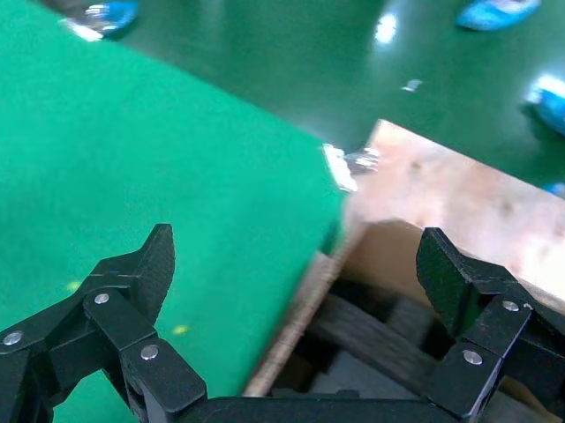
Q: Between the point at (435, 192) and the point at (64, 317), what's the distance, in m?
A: About 0.502 meters.
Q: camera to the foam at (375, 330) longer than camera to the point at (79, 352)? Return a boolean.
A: True
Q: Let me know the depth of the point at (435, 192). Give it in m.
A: That's 0.521 meters.
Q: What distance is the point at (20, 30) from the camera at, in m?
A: The point at (20, 30) sits about 0.602 meters away.
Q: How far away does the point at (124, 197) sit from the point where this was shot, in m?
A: It's about 0.514 meters away.
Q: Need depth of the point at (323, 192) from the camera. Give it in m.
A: The camera is 0.501 meters from the point at (323, 192).
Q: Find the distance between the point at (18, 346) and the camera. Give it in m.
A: Maybe 0.085 meters.
